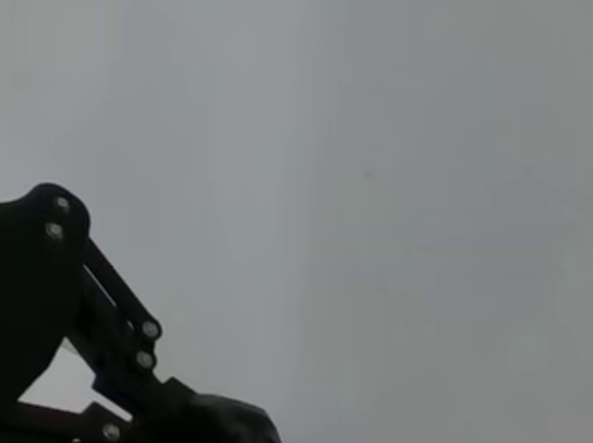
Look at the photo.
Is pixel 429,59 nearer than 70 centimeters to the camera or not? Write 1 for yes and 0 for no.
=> 1
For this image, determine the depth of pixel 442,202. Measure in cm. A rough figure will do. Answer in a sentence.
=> The camera is 44 centimeters from pixel 442,202.
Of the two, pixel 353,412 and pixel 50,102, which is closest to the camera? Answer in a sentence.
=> That's pixel 353,412.
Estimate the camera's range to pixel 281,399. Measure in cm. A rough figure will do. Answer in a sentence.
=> I'd say 53 centimeters.
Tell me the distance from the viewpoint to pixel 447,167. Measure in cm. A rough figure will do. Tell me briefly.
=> 43 centimeters, roughly.
